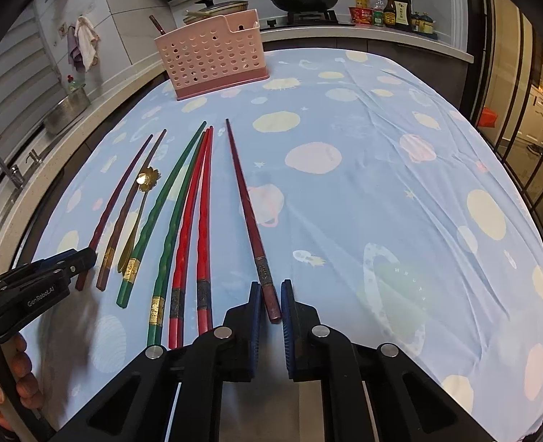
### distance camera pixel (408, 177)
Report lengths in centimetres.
15.9

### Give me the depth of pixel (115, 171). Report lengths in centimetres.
25.0

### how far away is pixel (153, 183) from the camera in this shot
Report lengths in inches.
8.1

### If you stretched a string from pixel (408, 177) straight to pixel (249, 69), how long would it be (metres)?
0.331

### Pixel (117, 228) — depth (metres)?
0.181

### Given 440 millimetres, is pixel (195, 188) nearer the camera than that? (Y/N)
Y

